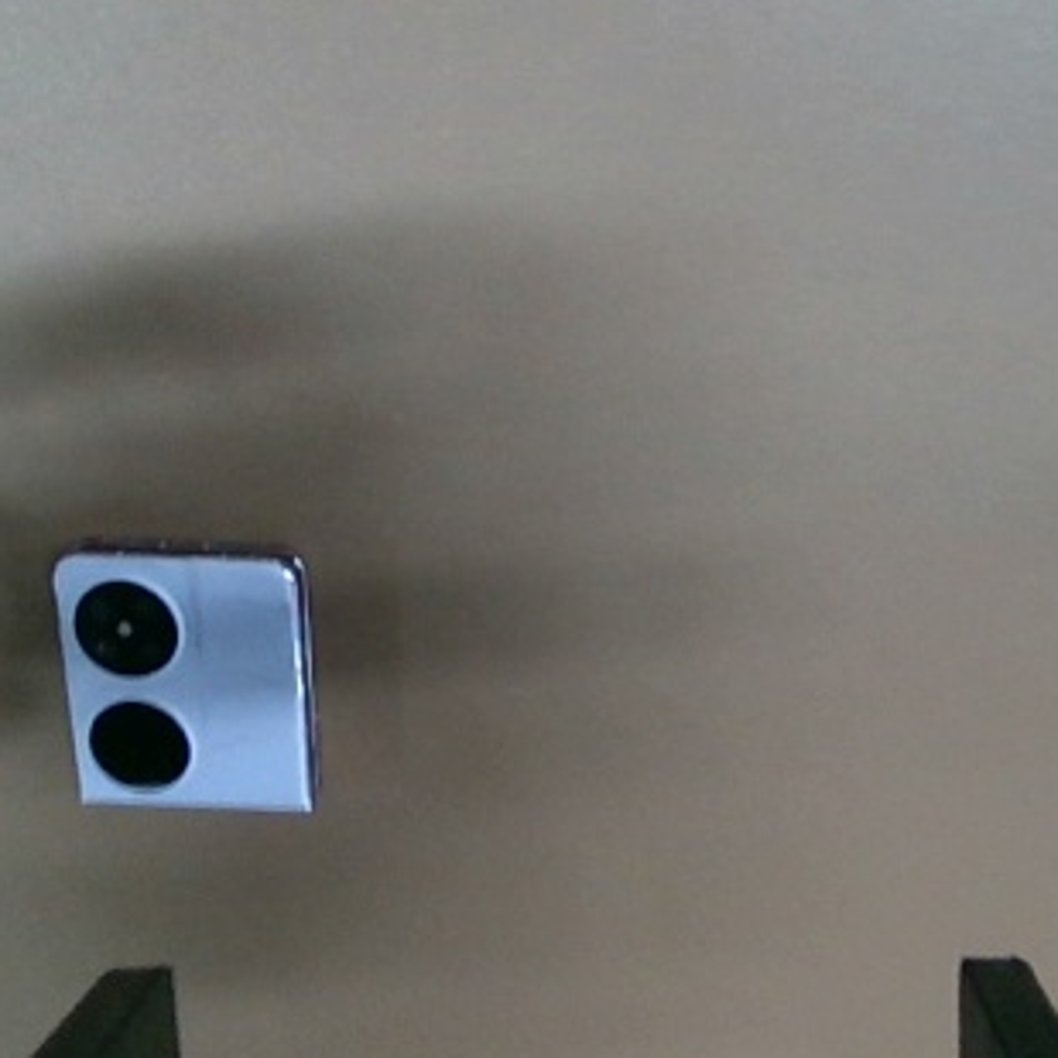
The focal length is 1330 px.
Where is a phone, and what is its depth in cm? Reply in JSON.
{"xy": [183, 635], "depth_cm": 39.9}
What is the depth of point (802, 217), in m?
0.369
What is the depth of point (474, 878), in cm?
43.9
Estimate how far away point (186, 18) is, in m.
0.359
